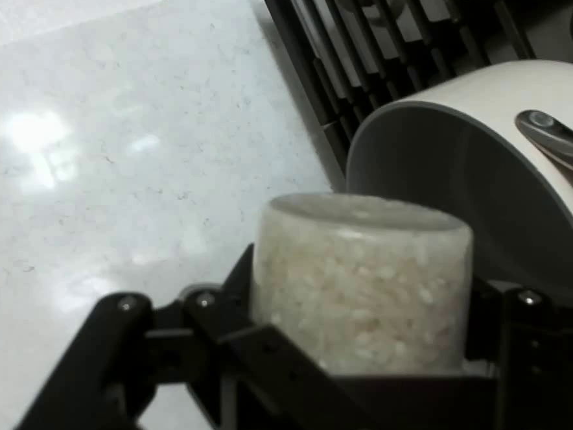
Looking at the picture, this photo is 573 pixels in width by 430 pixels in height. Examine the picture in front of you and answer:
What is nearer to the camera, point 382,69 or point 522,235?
point 522,235

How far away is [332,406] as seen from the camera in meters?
0.079

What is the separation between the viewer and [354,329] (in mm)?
119

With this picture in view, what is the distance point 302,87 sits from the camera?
668 millimetres

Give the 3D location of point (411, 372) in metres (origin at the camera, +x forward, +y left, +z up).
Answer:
(0.123, -0.031, -0.039)

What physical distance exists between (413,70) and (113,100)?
1.194 ft

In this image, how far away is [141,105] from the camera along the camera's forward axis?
59.3cm

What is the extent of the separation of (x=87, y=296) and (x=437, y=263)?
50.8 cm

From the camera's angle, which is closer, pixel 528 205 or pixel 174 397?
pixel 528 205

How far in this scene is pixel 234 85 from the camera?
2.089 ft

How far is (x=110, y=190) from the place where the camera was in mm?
567

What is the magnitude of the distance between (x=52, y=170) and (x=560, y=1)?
1.688ft

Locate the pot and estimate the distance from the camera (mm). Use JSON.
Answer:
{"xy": [558, 100], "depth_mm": 256}

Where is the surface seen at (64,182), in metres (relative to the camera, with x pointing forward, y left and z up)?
(0.551, 0.267, 0.039)

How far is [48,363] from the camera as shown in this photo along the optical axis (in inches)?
20.52

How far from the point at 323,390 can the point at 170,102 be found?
1.885 ft

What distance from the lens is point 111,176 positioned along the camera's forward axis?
0.570 metres

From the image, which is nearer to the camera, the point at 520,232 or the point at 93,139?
the point at 520,232
